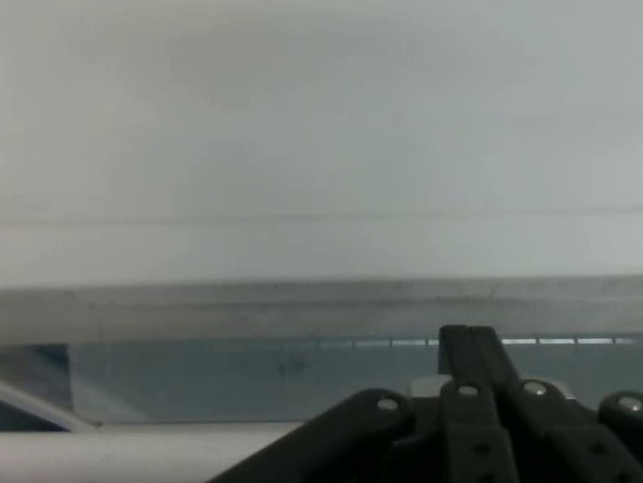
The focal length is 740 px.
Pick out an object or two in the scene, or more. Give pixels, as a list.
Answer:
- door handle (111, 455)

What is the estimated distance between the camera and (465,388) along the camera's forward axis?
0.137 m

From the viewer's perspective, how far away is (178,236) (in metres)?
0.229

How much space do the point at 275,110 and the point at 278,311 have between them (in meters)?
0.065

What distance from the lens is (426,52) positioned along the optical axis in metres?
0.246

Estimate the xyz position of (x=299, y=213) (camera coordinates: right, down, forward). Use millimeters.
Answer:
(-7, -9, 228)

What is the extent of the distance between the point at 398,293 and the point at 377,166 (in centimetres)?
4.1

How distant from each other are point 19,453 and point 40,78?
121mm

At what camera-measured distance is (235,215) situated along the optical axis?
0.755 feet

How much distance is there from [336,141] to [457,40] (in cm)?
5.5

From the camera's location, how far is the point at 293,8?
258 millimetres

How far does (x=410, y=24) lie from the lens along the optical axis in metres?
0.251

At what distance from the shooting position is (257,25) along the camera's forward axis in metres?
0.256

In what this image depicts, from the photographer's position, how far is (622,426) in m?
0.129

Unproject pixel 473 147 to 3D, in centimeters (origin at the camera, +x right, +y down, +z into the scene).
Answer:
(4.8, -2.9, 23.2)
